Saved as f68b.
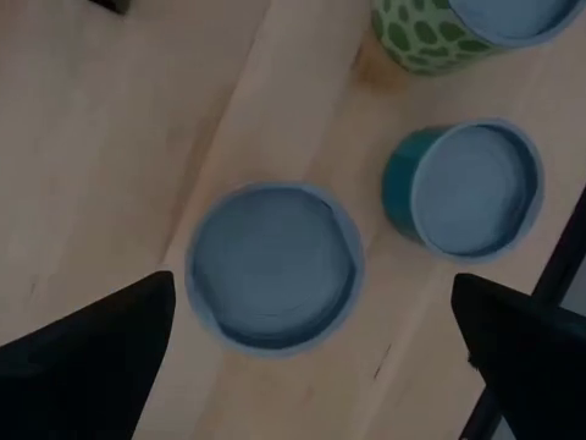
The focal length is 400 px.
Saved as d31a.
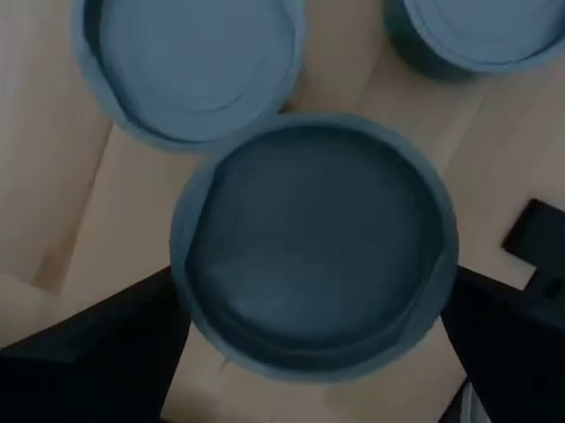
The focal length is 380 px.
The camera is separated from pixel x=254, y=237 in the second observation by 0.094 metres.
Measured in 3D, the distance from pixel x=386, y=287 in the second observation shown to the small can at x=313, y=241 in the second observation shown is 0.021 metres.
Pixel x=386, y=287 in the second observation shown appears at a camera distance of 0.094 metres.
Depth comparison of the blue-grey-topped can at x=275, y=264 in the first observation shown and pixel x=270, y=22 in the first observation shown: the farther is pixel x=270, y=22 in the first observation shown.
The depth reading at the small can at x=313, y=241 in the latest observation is 0.094 metres.
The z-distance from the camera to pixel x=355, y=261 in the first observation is 0.148 metres.
